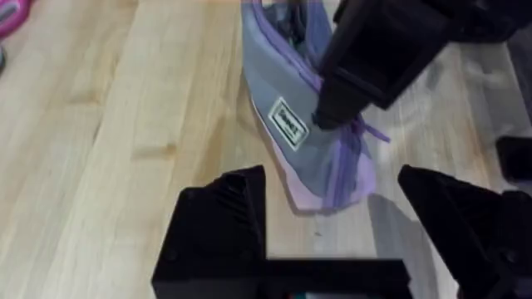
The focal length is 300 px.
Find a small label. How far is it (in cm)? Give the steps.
Location: (288, 124)
Edges: (274, 104), (302, 141)
Span in the image = sqrt((302 - 274)**2 + (141 - 104)**2) = 46 px
Physical span ~ 3.7 cm
Distance from the camera = focal length * physical span / span in the image = 300 * 3.7 / 46 = 24.1 cm
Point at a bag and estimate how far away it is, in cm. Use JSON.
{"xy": [324, 159], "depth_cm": 21.9}
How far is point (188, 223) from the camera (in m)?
0.142
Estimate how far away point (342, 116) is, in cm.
16.2
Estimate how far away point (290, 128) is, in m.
0.228
